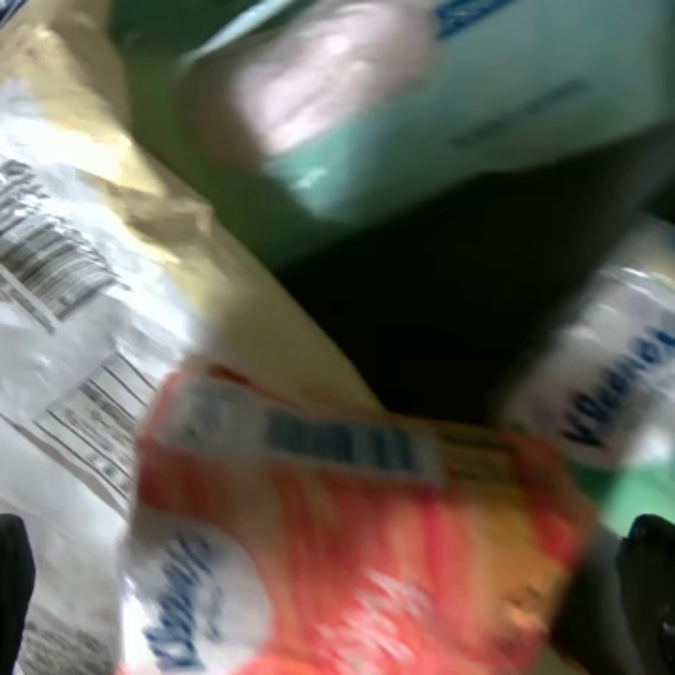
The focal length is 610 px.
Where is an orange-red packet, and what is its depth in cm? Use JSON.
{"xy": [355, 544], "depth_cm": 9.3}
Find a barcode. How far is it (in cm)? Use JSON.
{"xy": [34, 244], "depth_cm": 9.9}
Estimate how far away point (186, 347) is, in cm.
11.0
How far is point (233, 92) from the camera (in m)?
0.104
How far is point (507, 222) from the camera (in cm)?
12.9
